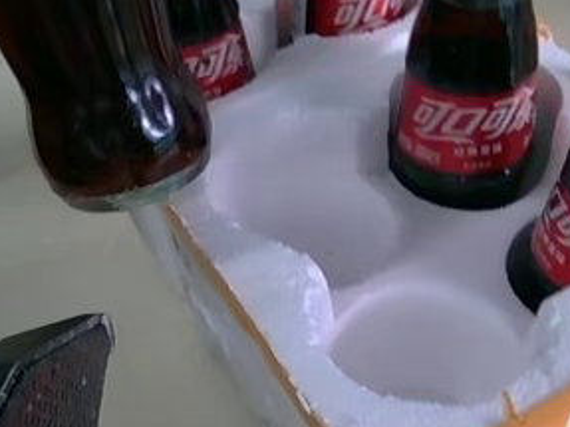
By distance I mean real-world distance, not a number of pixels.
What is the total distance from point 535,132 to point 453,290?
7.1cm

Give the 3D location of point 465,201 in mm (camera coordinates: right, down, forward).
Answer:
(68, -4, 296)

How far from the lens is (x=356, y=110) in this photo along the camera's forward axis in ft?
1.02

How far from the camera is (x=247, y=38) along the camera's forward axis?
0.36 meters

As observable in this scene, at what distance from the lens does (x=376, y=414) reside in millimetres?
203

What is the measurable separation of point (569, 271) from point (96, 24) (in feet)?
0.52

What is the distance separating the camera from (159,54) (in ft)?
0.74

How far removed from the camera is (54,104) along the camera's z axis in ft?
0.72

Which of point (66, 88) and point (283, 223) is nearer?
point (66, 88)

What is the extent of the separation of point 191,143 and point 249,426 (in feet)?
0.44

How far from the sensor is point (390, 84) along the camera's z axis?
319 mm

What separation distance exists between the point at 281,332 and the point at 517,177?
0.12 meters

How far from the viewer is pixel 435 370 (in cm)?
23.8

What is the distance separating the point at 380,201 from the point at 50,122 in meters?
0.13

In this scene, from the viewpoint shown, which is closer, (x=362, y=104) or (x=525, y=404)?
(x=525, y=404)

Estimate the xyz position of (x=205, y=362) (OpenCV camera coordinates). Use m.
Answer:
(-0.035, 0.066, 0.341)

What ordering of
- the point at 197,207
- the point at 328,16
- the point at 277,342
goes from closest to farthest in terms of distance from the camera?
the point at 277,342
the point at 197,207
the point at 328,16

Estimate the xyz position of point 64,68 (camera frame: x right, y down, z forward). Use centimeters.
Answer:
(-5.9, -3.8, 21.4)

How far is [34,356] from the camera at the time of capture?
0.08 metres

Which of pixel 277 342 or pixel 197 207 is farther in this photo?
pixel 197 207

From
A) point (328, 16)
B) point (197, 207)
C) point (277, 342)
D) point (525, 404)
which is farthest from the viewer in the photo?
point (328, 16)

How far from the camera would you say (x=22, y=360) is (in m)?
0.08

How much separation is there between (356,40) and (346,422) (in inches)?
7.21
